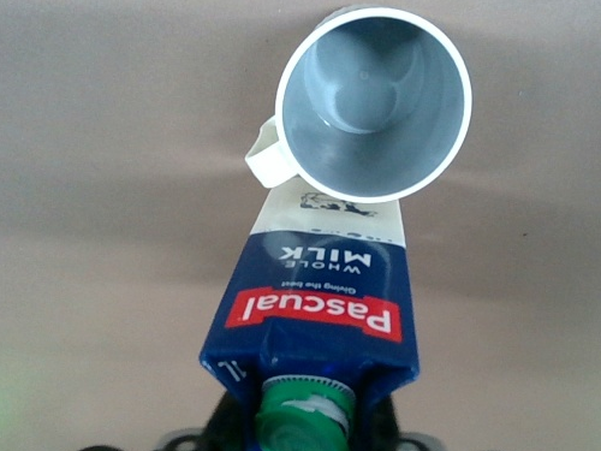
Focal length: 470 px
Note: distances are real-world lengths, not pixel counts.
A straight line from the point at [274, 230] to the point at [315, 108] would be 11.1cm long.
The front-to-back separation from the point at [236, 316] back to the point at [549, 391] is 23.4cm.
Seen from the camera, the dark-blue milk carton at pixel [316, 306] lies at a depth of 15.1cm.
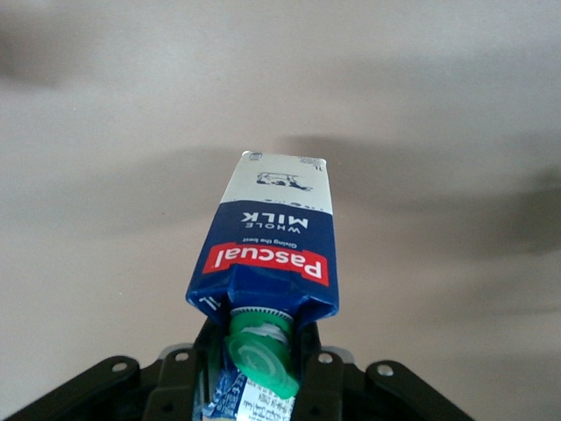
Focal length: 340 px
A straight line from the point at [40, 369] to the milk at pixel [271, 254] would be 62.8cm long.
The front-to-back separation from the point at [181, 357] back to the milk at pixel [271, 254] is 3.4cm.
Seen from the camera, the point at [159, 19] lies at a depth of 36.3cm.
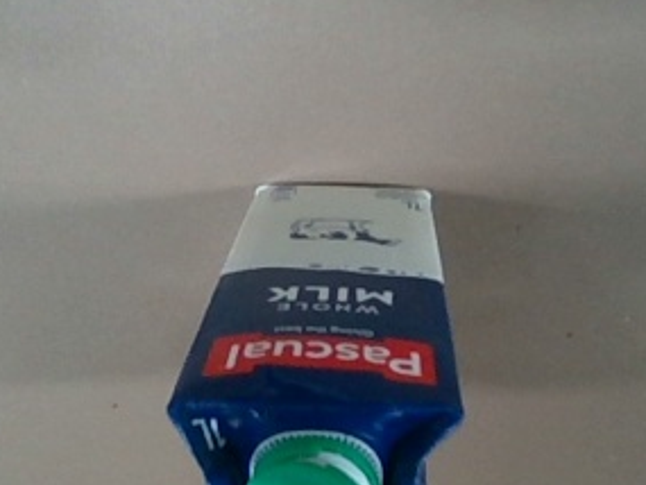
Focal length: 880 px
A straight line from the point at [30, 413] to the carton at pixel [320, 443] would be 27.0cm long.
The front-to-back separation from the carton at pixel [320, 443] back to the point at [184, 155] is 18.2cm.
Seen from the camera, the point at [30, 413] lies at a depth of 42.4cm.
